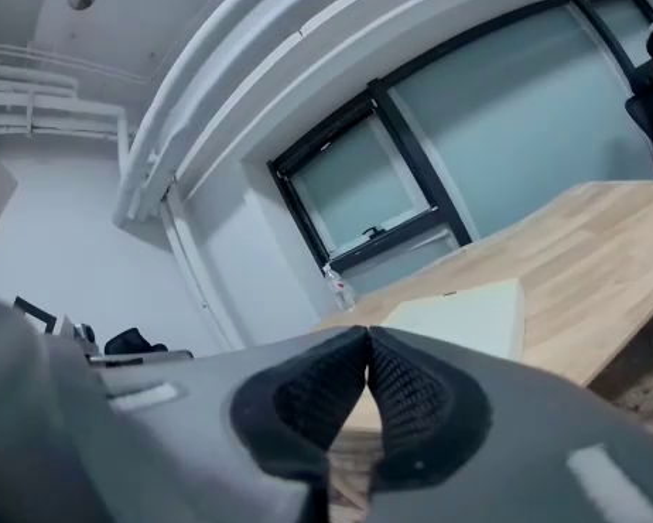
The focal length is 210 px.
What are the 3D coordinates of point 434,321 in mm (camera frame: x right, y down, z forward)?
(219, 132, 409)

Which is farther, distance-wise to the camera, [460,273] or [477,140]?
[477,140]

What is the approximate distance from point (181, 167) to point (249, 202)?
651mm

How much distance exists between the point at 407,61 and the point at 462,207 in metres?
0.976

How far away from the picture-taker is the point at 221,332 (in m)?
1.559

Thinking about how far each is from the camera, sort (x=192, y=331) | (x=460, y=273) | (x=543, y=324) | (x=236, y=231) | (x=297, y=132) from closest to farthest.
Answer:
(x=543, y=324) → (x=460, y=273) → (x=297, y=132) → (x=236, y=231) → (x=192, y=331)

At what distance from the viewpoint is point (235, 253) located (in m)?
1.525

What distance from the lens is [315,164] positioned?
4.652ft

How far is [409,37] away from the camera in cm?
66.7

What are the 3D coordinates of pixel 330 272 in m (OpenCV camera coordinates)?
(0.015, 0.049, 0.974)

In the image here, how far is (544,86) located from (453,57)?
617mm

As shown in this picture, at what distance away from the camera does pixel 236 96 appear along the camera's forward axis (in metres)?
0.980

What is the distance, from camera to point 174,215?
146.0cm

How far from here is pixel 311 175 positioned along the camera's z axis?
1461mm

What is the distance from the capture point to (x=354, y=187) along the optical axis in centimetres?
134.2

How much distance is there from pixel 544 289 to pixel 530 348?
0.165 m

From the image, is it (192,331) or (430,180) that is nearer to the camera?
(430,180)

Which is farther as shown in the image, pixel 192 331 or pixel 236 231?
pixel 192 331

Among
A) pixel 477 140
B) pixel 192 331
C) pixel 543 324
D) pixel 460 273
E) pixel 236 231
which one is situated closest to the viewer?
pixel 543 324

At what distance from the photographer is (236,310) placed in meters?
1.717

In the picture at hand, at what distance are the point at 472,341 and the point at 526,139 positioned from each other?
1.299 m

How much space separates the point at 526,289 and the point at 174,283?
2.236 meters

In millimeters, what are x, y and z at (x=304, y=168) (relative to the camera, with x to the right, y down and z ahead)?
(-176, -664, 1468)
